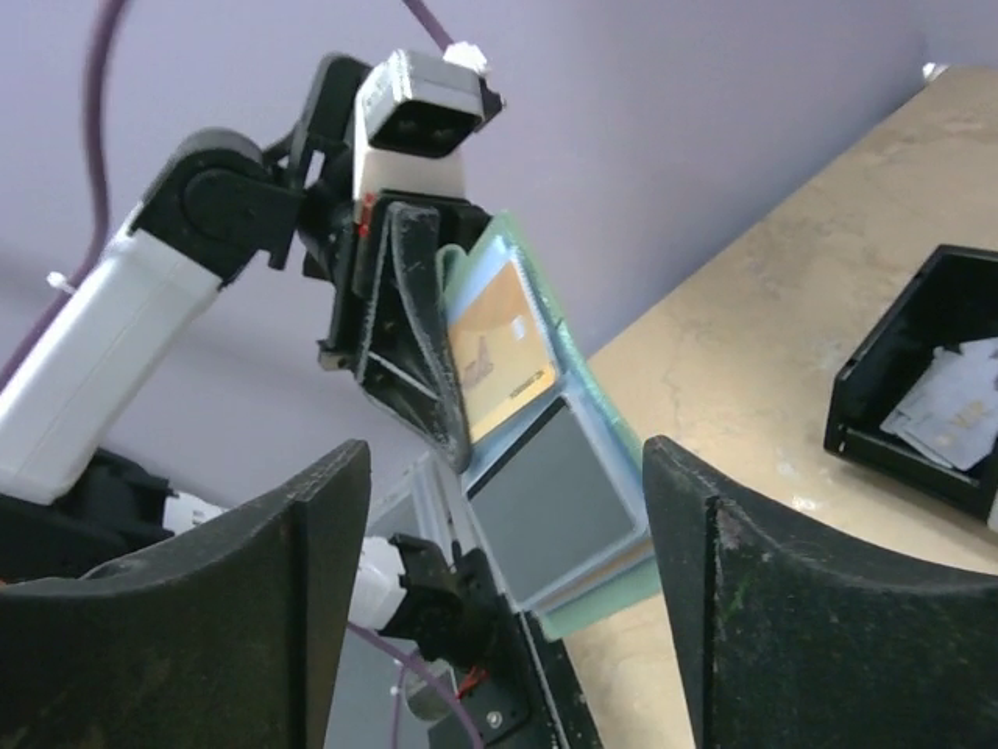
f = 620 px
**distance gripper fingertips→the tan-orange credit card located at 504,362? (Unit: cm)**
~10.1 centimetres

